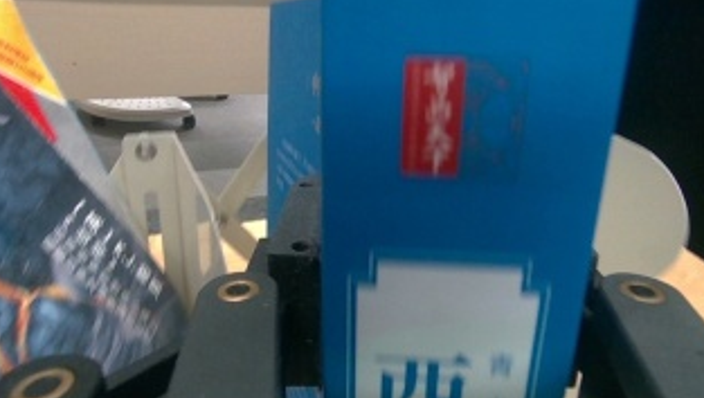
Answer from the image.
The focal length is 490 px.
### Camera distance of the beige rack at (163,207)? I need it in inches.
9.9 in

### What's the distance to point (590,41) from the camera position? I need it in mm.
51 mm

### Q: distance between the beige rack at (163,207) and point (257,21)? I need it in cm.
124.5 cm

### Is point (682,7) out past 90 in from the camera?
nope

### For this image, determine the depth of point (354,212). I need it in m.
0.061 m

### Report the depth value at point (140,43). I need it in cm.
129.4 cm

